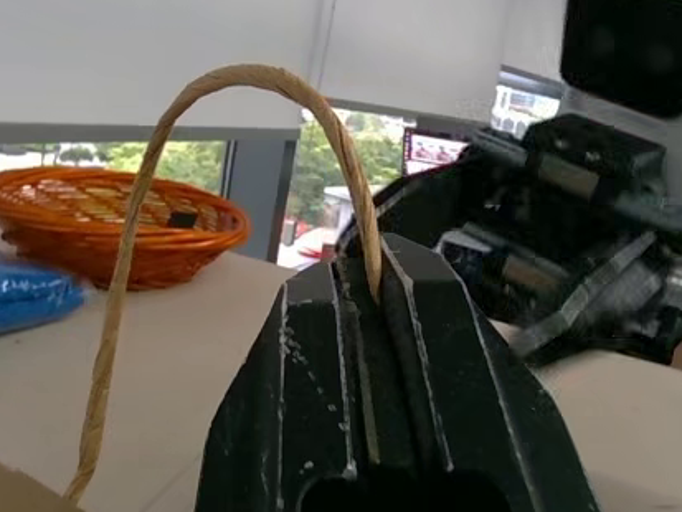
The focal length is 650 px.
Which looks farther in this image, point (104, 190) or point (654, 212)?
point (104, 190)

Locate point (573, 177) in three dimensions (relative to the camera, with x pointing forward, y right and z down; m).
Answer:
(0.186, 0.064, -0.022)

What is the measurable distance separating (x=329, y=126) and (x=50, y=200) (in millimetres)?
679

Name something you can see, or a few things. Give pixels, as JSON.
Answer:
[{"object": "raised cord handle", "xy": [250, 76]}]

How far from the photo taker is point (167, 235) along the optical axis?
0.561 metres

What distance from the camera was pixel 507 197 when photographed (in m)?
0.193

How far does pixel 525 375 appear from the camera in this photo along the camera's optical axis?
2.63 inches

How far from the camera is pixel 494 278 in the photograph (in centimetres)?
18.4

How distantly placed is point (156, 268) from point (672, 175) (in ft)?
1.563

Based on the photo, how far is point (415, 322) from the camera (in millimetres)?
70

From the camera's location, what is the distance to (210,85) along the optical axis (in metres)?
0.105

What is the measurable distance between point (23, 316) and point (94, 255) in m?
0.096

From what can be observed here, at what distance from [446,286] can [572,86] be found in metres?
0.129

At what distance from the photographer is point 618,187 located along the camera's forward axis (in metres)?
0.182

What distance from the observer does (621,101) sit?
0.179m

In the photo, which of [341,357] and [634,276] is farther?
[634,276]

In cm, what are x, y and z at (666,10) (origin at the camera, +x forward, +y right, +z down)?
(16.3, 8.0, -6.0)

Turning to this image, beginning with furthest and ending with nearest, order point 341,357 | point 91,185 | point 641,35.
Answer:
point 91,185, point 641,35, point 341,357
